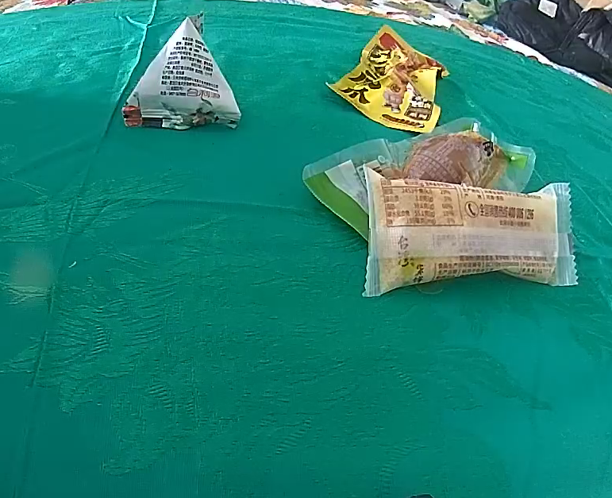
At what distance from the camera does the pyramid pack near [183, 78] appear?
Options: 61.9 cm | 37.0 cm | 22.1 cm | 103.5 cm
22.1 cm

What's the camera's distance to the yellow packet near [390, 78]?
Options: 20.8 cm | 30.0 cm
30.0 cm

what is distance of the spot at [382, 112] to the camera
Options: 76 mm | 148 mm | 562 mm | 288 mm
288 mm

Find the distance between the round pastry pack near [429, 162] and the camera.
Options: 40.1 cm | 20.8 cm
20.8 cm

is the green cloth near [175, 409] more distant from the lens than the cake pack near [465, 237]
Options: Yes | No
No

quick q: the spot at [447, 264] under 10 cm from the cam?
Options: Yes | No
No

